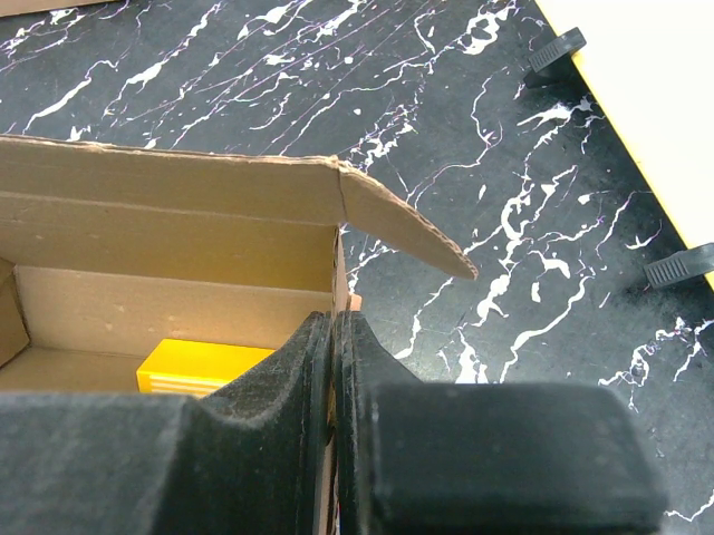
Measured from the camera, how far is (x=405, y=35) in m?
0.322

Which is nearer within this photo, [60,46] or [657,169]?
[657,169]

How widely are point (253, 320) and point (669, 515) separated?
0.690ft

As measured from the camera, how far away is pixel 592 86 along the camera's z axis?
0.837 feet

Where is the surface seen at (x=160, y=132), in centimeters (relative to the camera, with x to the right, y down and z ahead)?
(-14.0, -9.9, 31.0)

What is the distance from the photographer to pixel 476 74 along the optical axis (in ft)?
0.991

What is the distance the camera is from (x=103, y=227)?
0.529 ft

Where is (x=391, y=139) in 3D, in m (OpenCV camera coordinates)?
(0.022, -0.087, 0.288)

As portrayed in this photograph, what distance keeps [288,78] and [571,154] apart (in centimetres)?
20.1

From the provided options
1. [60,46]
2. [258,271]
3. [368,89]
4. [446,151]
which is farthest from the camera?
[60,46]

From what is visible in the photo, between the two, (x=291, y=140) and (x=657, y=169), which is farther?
(x=291, y=140)

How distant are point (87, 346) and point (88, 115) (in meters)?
0.194

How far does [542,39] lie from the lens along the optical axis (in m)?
0.308

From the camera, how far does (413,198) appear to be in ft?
0.887

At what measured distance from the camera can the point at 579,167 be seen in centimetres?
26.7

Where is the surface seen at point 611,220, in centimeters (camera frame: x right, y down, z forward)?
(14.7, -3.0, 25.2)

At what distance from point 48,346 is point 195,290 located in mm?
91

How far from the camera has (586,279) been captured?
0.241 meters

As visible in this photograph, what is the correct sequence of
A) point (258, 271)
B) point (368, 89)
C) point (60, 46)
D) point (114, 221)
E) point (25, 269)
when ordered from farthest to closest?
point (60, 46) → point (368, 89) → point (25, 269) → point (258, 271) → point (114, 221)

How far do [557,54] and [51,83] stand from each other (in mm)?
367

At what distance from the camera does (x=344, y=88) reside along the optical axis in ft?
1.011

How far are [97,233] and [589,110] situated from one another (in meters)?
0.289

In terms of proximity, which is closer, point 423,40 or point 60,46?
point 423,40
